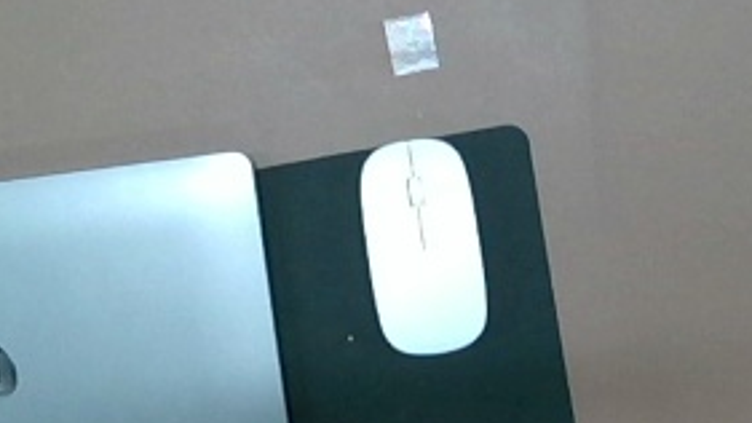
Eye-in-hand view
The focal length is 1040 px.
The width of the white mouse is 6 cm.
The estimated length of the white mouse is 12 cm.
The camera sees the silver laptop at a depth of 55 cm.
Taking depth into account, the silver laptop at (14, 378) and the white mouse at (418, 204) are 23 cm apart.
